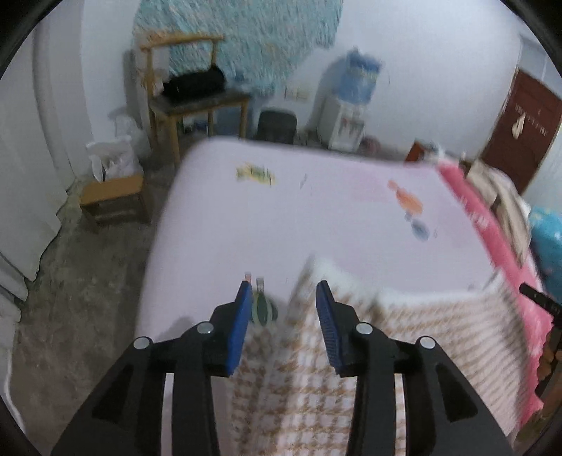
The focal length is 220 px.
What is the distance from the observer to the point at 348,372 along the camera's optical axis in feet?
0.205

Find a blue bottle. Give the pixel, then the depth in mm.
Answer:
[362, 79], 1057 mm

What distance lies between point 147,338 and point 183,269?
0.462 ft

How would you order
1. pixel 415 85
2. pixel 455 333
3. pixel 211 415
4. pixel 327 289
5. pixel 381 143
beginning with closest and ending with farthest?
pixel 211 415
pixel 327 289
pixel 455 333
pixel 415 85
pixel 381 143

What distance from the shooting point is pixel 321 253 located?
245mm

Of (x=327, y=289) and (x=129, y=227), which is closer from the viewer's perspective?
(x=327, y=289)

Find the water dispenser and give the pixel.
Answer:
(346, 128)

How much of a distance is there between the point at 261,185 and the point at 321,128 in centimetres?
145.4

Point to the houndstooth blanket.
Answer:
(333, 403)

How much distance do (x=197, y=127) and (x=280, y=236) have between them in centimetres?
147.6

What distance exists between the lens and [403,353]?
0.210 ft

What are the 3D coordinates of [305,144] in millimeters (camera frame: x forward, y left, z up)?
(1491, -178, 685)

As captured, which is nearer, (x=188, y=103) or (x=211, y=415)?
(x=211, y=415)

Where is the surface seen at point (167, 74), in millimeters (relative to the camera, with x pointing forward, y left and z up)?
(916, 701, 1007)

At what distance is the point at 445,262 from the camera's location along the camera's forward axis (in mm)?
272

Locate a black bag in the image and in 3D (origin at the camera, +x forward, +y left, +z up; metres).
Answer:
(195, 82), at (0.699, 0.365, 0.660)

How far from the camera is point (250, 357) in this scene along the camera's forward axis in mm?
156

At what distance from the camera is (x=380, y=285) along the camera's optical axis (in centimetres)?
22.4

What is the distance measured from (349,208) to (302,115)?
1.448 meters

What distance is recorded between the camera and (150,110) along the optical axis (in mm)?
806

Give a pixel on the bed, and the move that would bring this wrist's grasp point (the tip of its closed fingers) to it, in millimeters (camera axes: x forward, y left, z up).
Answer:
[316,210], offset (159, -49, 70)

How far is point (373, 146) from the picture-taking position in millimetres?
1615
